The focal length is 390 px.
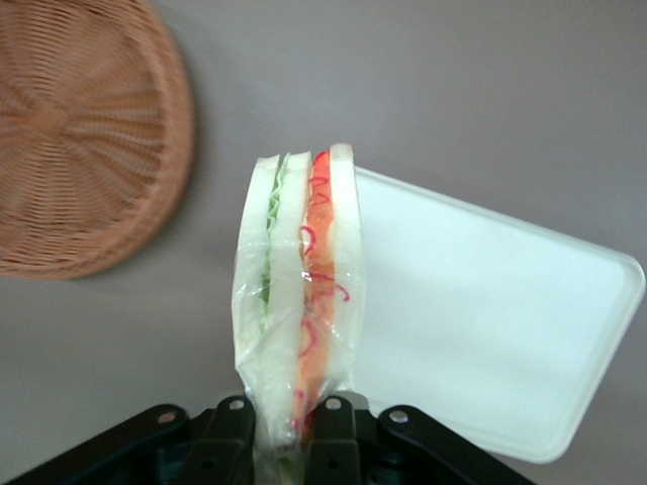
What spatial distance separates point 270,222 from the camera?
0.147 metres

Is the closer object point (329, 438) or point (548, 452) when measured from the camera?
point (329, 438)

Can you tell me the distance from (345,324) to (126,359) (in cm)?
39.8

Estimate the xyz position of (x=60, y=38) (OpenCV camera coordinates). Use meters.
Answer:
(-0.247, -0.194, 0.363)

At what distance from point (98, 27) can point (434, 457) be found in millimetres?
439

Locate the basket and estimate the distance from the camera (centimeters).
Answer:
(82,132), 37.8 centimeters

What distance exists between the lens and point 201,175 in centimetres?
40.1

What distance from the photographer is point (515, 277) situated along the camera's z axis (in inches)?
16.94

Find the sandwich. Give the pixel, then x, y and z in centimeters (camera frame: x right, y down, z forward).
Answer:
(298, 304), at (-0.9, 1.9, 13.0)

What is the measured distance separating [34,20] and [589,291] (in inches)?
24.53

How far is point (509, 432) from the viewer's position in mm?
467

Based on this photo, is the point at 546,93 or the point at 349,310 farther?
the point at 546,93

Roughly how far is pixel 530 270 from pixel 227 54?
0.388m

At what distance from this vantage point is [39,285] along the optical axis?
420 millimetres

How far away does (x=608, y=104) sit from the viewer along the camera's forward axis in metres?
0.399

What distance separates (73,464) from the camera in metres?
0.091

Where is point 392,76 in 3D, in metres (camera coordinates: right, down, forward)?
(0.066, -0.171, 0.390)

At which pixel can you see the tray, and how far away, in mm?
(485, 323), 440 mm

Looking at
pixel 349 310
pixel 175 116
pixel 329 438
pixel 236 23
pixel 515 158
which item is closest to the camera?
pixel 329 438

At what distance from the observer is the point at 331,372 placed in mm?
124
